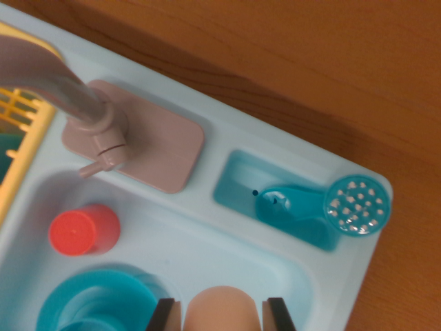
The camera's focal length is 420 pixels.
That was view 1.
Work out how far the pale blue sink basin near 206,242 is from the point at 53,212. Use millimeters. Close to 120 millimetres.
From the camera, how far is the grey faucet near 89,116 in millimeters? Looks like 215 millimetres.
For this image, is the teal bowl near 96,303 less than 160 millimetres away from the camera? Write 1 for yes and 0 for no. 0
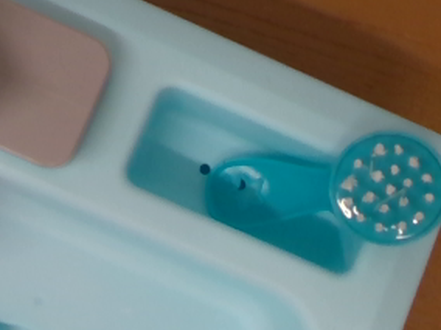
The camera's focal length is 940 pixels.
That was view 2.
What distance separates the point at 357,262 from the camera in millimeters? I'd say 356 millimetres.
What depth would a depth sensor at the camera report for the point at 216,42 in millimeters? I'd estimate 356 millimetres.
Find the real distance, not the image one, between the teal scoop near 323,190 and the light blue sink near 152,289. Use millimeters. It's about 93 millimetres.
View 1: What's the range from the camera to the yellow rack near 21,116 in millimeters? Around 316 millimetres.
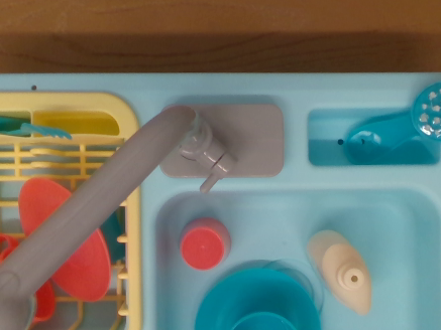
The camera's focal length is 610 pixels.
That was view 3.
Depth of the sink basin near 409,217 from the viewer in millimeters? It's roughly 483 millimetres from the lens.
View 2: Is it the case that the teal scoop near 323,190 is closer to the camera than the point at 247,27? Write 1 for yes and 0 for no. 1
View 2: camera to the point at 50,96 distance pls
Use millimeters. It's roughly 328 millimetres from the lens.
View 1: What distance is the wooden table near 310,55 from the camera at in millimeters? That's 397 millimetres.
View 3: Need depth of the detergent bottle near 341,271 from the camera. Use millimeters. It's 390 millimetres away.
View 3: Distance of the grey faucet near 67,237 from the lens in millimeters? Estimated at 244 millimetres.
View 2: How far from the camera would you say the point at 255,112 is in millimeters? Approximately 355 millimetres.
